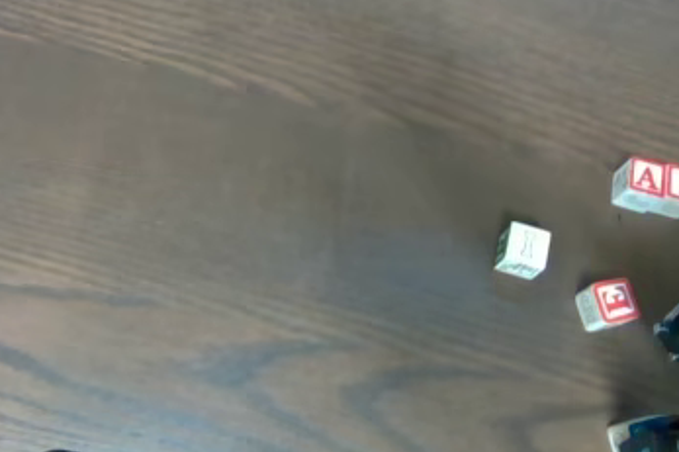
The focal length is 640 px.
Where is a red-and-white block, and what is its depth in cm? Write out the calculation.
Position in the image: (656, 188)
Edge pixels: (653, 213), (662, 163)
Apparent size = sqrt((662 - 653)^2 + (213 - 163)^2) = 51 px
Physical size: about 4.0 cm
Distance from the camera = focal length * physical size / apparent size = 640 * 4.0 / 51 = 50.2 cm
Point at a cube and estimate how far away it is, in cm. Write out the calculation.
Position in the image: (603, 300)
Edge pixels: (580, 312), (633, 296)
Apparent size = sqrt((633 - 580)^2 + (312 - 296)^2) = 55 px
Physical size: about 3.8 cm
Distance from the camera = focal length * physical size / apparent size = 640 * 3.8 / 55 = 44.2 cm
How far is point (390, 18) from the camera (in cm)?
54.0
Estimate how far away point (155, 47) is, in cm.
50.1
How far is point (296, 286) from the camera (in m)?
0.456
